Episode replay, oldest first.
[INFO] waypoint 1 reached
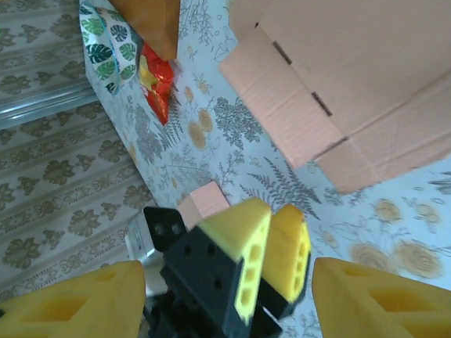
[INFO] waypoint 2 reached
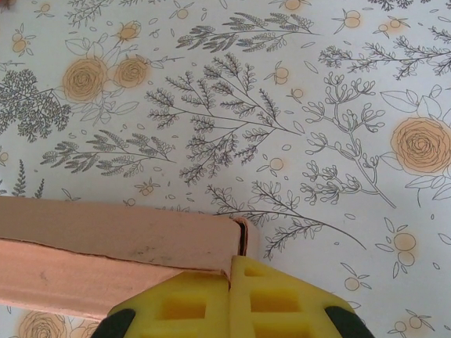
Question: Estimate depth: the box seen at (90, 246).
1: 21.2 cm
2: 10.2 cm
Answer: 2

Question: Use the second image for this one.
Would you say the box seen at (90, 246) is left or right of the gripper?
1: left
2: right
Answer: 1

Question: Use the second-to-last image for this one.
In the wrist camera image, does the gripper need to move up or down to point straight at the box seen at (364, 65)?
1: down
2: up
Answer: 2

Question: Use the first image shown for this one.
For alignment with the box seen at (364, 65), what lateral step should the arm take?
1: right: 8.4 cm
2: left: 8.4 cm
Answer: 1

